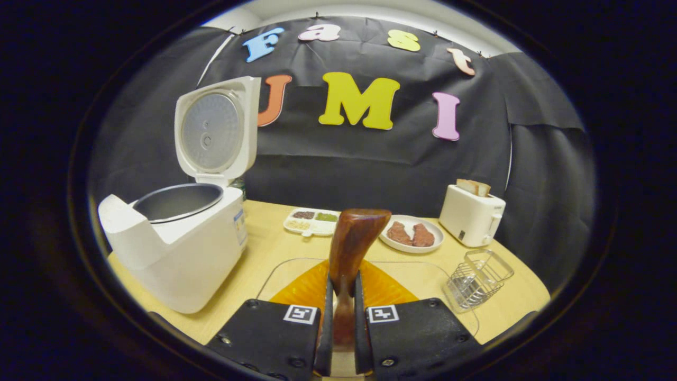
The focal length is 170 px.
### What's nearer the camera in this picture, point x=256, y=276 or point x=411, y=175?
point x=256, y=276

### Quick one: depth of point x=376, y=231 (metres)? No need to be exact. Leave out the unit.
0.09

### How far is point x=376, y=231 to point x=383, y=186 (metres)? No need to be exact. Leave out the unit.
0.74

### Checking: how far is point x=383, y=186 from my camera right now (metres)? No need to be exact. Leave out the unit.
0.80

